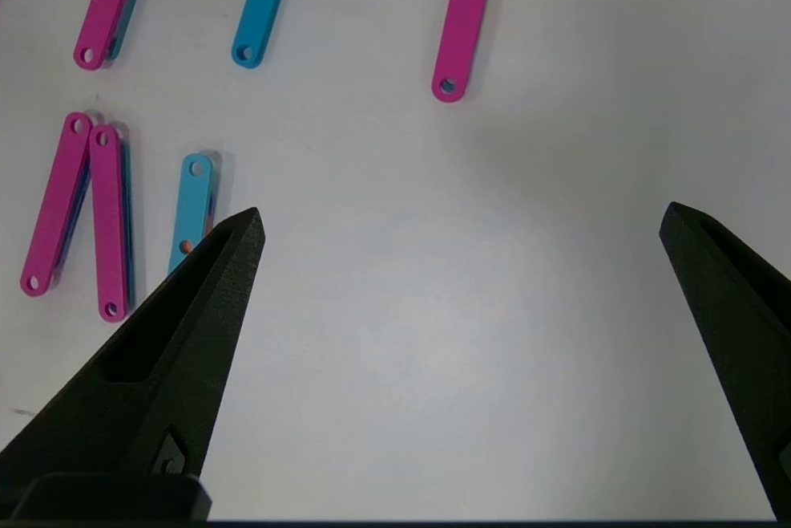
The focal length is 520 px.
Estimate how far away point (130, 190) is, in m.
0.346
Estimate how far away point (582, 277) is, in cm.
30.0
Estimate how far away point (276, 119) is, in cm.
32.5
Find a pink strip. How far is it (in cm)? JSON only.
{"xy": [70, 156], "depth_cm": 34.0}
